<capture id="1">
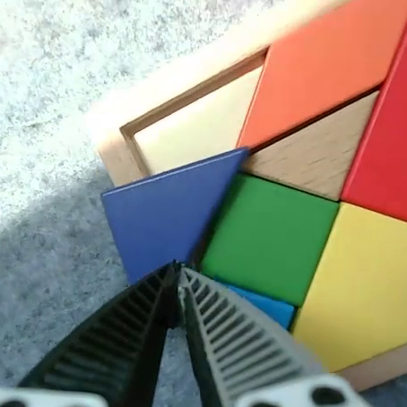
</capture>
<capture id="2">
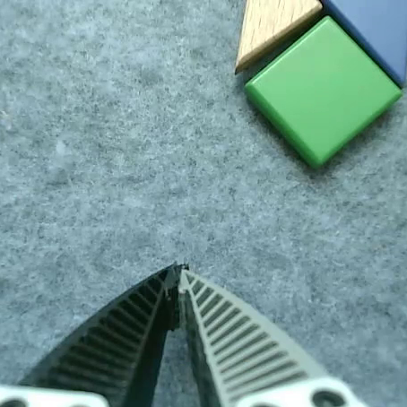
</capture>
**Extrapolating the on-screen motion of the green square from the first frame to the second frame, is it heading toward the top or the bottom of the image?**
the top

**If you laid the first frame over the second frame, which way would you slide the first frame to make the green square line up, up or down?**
up

